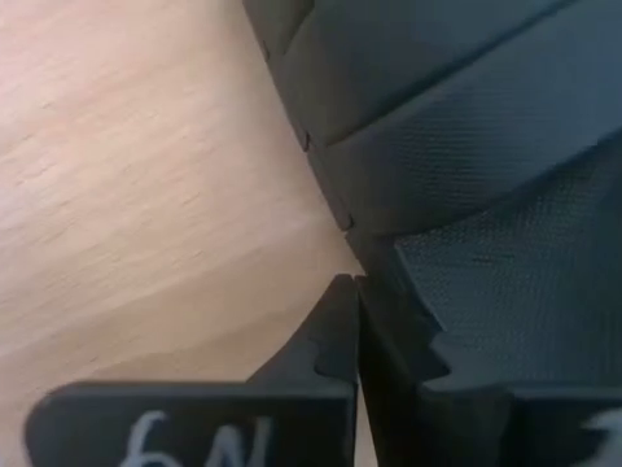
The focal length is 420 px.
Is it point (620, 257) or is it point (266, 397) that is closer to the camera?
point (266, 397)

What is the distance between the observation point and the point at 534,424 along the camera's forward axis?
0.035 m

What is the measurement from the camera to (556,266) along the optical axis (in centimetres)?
12.6

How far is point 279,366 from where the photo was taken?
0.203 ft

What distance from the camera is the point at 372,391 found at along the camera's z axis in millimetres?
80

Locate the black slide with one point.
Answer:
(412,247)

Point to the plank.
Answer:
(87, 169)

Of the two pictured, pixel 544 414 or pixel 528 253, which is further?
pixel 528 253

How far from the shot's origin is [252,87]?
0.121 metres

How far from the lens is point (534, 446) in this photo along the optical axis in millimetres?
36

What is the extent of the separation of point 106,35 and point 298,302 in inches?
3.64

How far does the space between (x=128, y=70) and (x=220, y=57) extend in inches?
1.02

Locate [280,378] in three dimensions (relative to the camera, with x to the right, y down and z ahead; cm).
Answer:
(-0.4, 2.0, 5.8)

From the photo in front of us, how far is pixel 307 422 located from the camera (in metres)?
0.034

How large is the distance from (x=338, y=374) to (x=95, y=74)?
0.106 metres

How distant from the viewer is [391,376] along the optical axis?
6.7cm

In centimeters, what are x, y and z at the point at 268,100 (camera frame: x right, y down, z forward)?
(-1.2, -3.8, 12.2)

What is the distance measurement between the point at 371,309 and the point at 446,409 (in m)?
0.036
